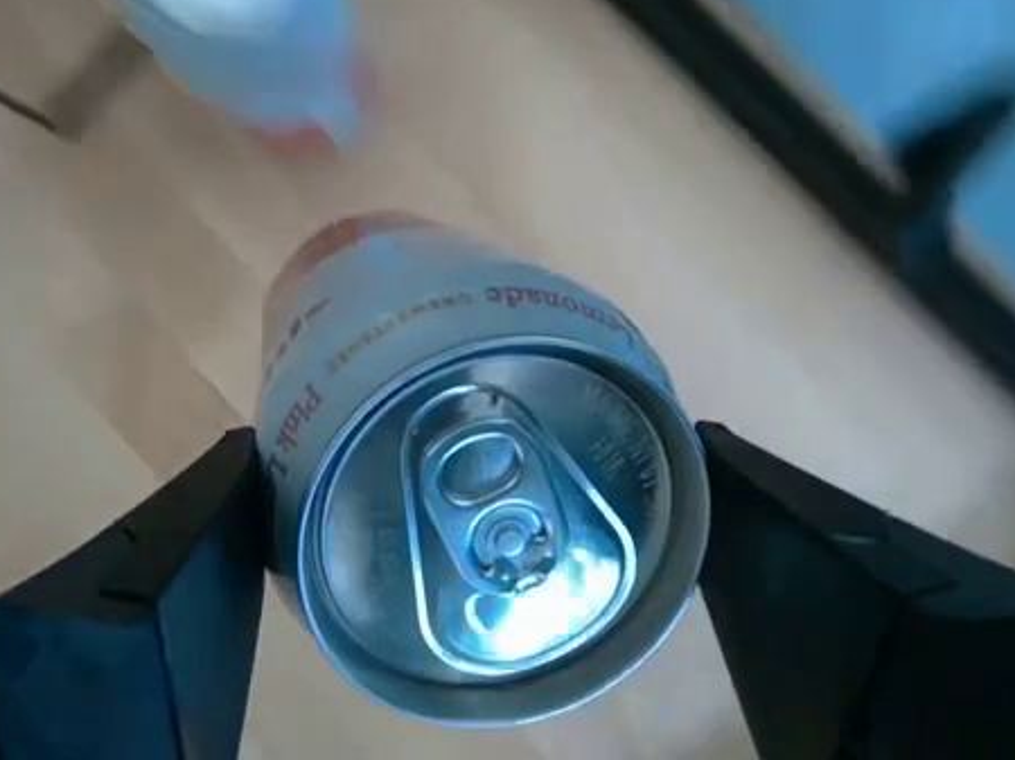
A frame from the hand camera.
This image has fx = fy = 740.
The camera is 32.4 centimeters above the floor.
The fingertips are 21.4 centimeters off the floor.
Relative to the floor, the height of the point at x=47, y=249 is 0.0 centimeters.
